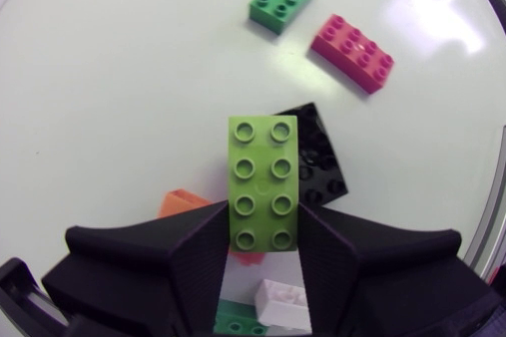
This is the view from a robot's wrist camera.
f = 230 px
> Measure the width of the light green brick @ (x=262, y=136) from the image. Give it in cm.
Approximately 3.1 centimeters.
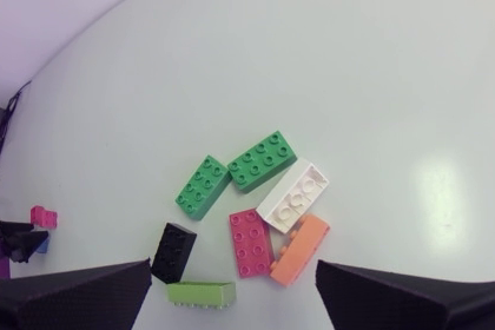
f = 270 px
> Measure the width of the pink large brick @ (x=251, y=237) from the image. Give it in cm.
Approximately 3.5 centimeters.
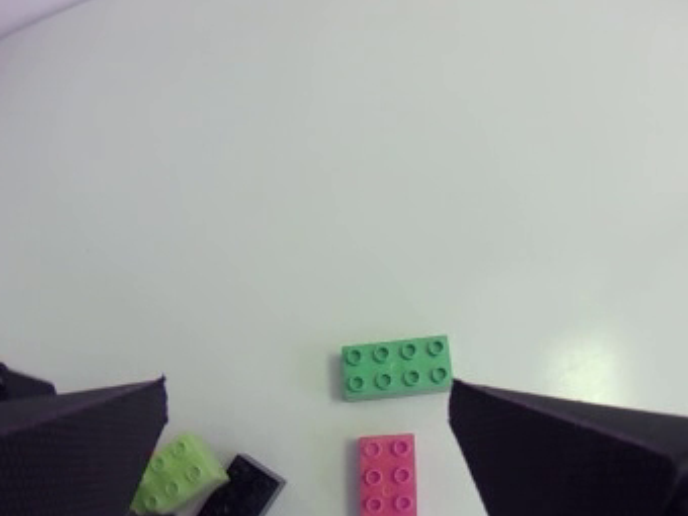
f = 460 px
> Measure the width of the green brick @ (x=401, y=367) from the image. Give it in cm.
Approximately 3.2 centimeters.
